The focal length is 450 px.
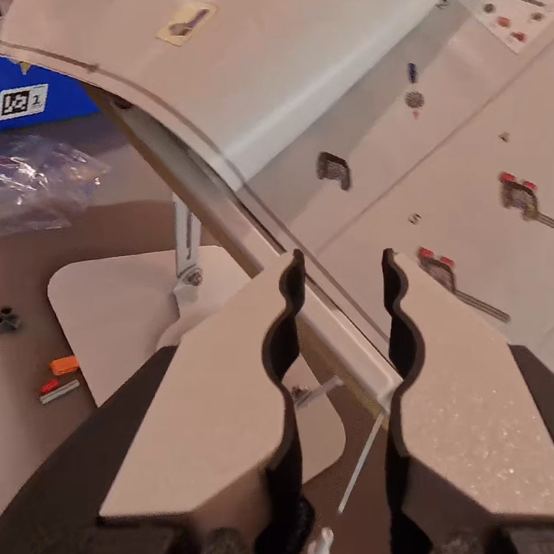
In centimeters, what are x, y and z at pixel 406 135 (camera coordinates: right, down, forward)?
(6.5, -6.9, 21.7)

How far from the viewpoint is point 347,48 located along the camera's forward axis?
20.7cm

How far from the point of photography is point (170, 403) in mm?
82

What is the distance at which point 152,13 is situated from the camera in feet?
0.761

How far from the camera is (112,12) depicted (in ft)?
0.802

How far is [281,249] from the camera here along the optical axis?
22.2 cm

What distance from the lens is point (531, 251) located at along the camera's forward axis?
197 millimetres

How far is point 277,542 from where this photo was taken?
295 mm

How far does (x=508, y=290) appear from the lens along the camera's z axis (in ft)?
0.644

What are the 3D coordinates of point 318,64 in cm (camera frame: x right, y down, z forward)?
(2.1, -9.4, 20.5)

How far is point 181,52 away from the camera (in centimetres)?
21.6
